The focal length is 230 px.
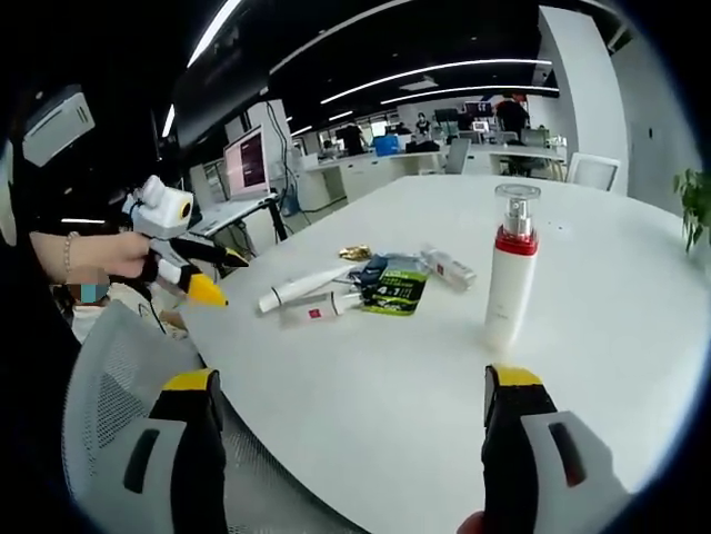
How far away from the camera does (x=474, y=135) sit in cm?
323.7

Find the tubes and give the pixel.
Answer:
(300,292)

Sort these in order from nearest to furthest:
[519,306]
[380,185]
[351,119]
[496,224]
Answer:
[519,306] → [496,224] → [380,185] → [351,119]

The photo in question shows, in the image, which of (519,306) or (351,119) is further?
(351,119)

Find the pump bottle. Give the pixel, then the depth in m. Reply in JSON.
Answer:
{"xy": [509, 278], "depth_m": 0.165}

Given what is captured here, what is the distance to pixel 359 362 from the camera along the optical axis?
0.253 m

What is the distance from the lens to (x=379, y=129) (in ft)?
15.989

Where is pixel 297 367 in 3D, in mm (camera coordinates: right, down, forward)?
(-68, 122, 263)

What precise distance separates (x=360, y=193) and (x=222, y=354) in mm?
2957

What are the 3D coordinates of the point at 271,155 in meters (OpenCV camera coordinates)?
(-1.546, -2.148, 3.938)

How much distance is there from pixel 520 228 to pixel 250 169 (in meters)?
0.809

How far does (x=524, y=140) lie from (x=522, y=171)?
2.081 feet

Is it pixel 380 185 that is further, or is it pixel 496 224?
pixel 380 185

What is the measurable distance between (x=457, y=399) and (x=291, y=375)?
0.186 meters

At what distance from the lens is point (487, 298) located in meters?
0.282

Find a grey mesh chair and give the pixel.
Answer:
(118, 412)

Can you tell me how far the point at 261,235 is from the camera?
7.138 feet

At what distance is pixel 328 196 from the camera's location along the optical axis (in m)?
3.904

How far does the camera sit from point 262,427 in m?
0.192

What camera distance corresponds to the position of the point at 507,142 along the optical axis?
102.88 inches
